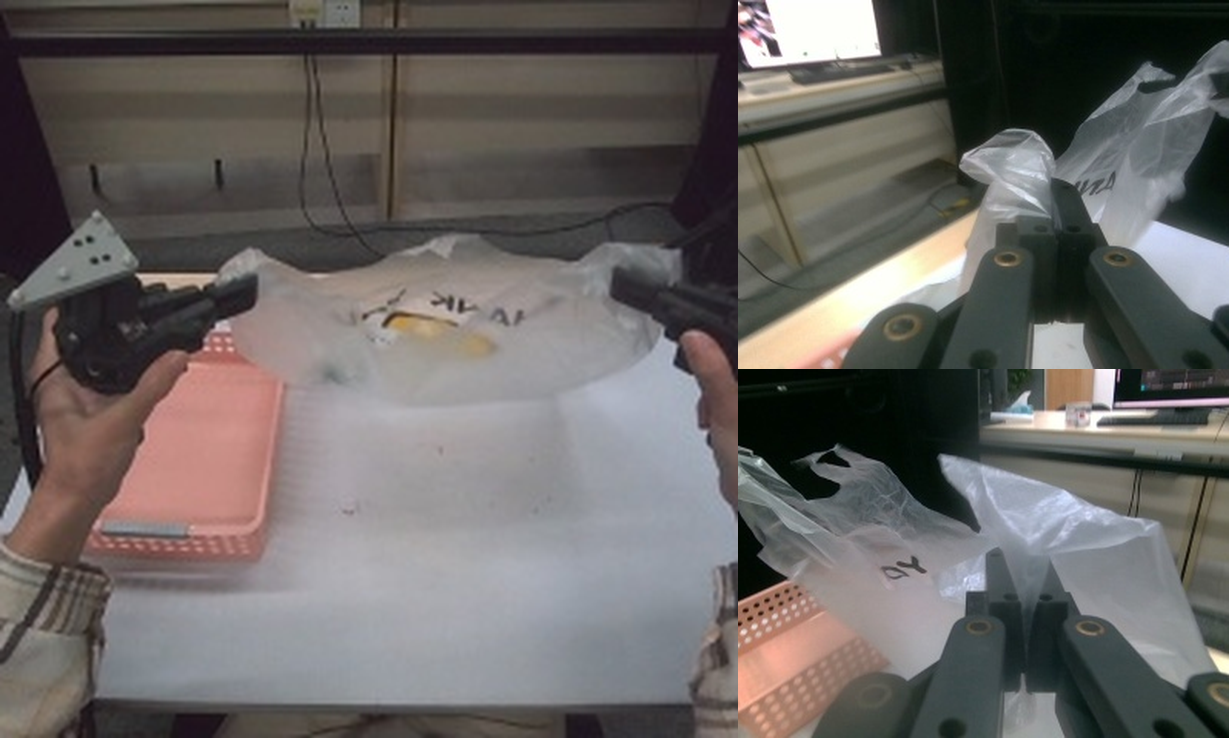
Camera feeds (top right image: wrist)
The range from the camera to point [1023, 19] is 1.4 meters.
The estimated depth of point [858, 29] from the camera is 1.7 meters.
Point [992, 130] sits 1.7 meters from the camera.
Point [838, 308] sits 0.5 meters from the camera.
